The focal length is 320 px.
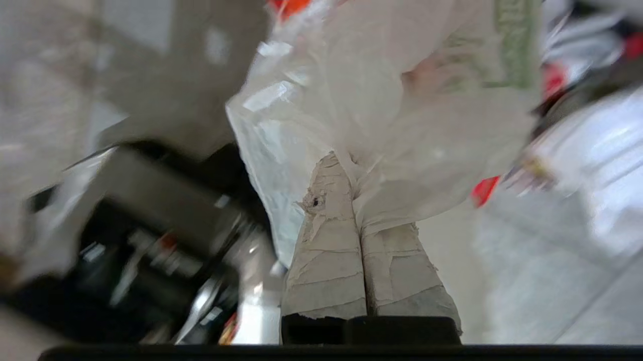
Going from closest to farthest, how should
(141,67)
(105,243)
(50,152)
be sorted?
(105,243)
(141,67)
(50,152)

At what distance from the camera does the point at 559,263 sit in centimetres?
65.6

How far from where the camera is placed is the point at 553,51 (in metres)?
0.50

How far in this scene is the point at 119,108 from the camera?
758 millimetres

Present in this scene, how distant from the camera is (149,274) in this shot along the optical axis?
0.57 metres

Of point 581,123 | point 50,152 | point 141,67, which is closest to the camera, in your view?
point 581,123

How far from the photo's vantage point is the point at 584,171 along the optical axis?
1.592 feet

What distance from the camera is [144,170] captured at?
19.29 inches

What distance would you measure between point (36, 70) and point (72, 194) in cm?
44.0

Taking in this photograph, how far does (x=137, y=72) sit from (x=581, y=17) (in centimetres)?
84.3

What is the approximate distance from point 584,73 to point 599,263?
0.39 m

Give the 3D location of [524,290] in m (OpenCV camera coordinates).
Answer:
(0.432, 0.231, 0.689)

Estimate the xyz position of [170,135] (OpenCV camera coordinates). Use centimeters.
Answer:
(-35.2, -11.0, 75.2)

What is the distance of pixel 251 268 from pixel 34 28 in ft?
2.50

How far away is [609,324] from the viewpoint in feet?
2.20

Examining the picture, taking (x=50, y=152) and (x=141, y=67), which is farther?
(x=50, y=152)

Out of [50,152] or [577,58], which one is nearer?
[577,58]

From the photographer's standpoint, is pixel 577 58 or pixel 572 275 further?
pixel 572 275

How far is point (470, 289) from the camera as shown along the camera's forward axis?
2.339 ft

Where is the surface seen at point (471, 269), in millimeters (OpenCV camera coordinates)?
(323, 189, 699)

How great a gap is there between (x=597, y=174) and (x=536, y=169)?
80 mm

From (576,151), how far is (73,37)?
1.01 meters

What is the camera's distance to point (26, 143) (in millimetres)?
848
